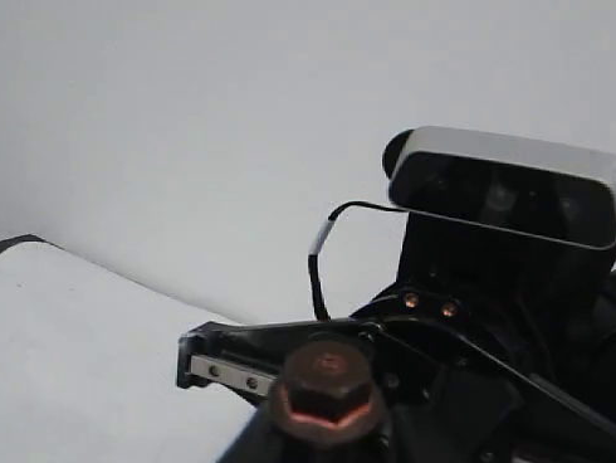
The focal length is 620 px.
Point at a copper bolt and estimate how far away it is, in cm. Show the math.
Pixel: (326, 393)
Edges: (270, 414), (372, 376)
Size in the image = √((372 - 270)² + (414 - 376)²) = 109 px
True size ≈ 1.8 cm
Distance = focal length · true size / size in the image = 620 · 1.8 / 109 = 10.2 cm
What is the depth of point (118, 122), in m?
0.671
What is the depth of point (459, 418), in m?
0.175
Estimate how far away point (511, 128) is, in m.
0.559
